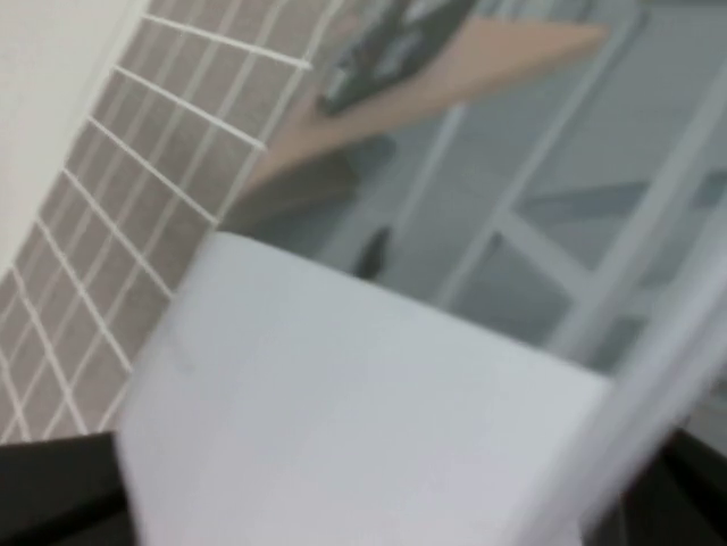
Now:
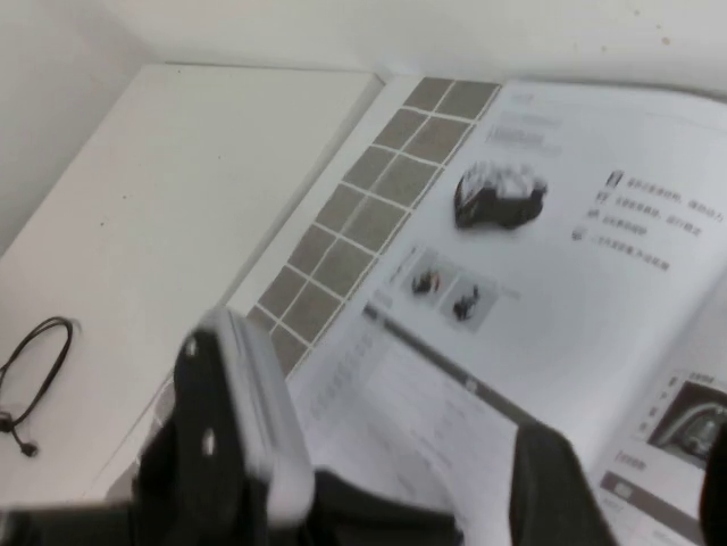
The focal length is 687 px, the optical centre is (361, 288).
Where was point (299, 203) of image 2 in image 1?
out of view
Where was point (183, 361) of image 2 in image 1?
moved
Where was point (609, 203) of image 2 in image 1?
out of view
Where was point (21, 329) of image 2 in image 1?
out of view
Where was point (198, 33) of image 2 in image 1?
out of view
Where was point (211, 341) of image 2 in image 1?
moved
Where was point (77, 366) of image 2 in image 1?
out of view
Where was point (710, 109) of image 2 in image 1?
out of view
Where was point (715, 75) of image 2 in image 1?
out of view
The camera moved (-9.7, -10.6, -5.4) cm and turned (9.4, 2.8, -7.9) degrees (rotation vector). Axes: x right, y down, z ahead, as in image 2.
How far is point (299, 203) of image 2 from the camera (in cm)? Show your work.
In image 1: out of view, so can't triangulate
Estimated depth ~ 59.7 cm
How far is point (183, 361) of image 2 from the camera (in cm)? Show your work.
In image 1: it moved, so can't triangulate
Estimated depth ~ 25.3 cm
